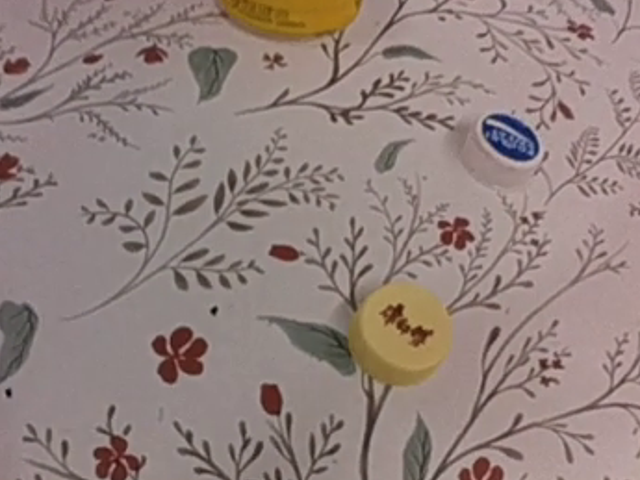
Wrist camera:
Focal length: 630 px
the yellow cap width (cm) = 3.1
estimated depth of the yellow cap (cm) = 18.1
